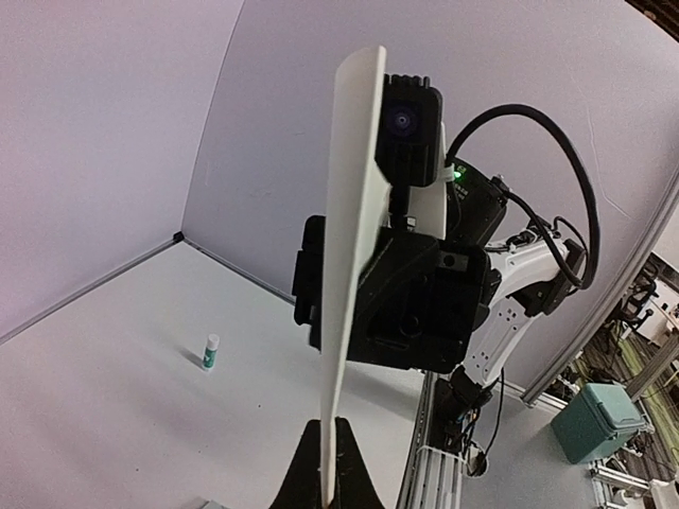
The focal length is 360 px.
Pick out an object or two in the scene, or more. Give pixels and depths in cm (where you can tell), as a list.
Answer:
- letter [350, 266]
- teal box [596, 419]: 62.1 cm

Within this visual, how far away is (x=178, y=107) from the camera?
696 mm

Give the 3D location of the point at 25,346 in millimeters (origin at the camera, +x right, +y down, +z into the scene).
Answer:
(-524, 169, 456)

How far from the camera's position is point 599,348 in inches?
127.86

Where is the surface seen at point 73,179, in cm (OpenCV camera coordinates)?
(-44.5, -12.0, 51.4)

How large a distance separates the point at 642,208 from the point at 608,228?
0.323 feet

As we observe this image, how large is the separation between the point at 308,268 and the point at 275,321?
611mm

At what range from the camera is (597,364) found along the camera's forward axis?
9.512 feet

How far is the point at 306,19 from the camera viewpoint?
2.160 feet

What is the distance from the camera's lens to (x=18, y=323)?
1.588 ft

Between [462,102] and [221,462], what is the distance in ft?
2.491

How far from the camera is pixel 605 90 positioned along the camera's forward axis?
53.0 centimetres

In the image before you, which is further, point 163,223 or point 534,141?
point 163,223

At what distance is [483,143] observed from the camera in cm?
65.1

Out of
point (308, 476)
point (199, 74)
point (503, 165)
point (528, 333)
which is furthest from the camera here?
point (528, 333)

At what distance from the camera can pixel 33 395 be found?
0.398 m

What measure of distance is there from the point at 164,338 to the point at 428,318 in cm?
58.7

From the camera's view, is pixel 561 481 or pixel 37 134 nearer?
pixel 37 134
